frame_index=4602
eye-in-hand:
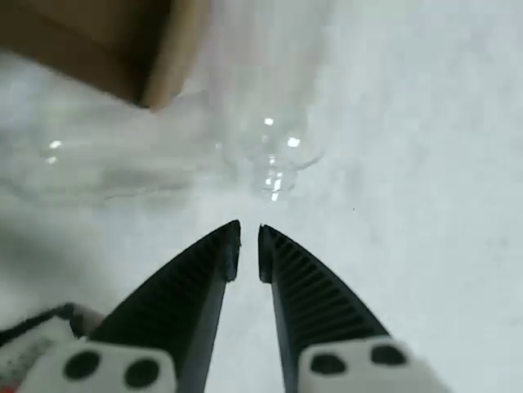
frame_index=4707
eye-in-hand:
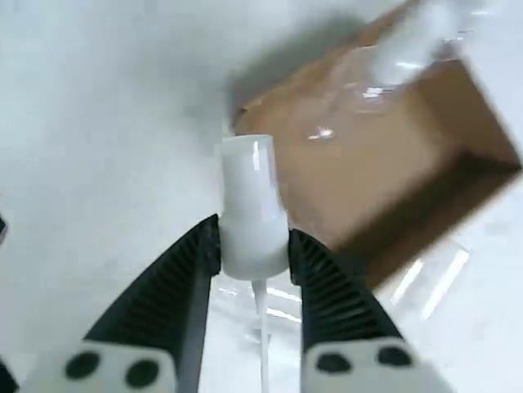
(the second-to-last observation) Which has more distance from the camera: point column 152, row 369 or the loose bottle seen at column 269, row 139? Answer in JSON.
{"result": "loose bottle seen at column 269, row 139"}
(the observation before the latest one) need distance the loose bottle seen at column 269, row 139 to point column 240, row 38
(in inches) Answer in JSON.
{"result_in": 1.8}
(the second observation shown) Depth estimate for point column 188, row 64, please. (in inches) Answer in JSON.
{"result_in": 11.0}
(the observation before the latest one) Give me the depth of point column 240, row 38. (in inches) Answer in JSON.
{"result_in": 6.3}
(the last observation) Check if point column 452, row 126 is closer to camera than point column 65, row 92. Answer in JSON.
{"result": false}
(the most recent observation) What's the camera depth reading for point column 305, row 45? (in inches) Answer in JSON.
{"result_in": 11.7}
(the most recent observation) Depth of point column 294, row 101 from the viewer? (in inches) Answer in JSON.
{"result_in": 10.6}
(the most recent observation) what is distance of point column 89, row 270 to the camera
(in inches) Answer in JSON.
{"result_in": 10.0}
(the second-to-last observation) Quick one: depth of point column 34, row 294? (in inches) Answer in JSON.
{"result_in": 8.2}
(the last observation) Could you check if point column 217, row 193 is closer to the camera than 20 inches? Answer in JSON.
{"result": true}
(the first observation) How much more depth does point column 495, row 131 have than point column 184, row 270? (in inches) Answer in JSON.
{"result_in": 2.7}
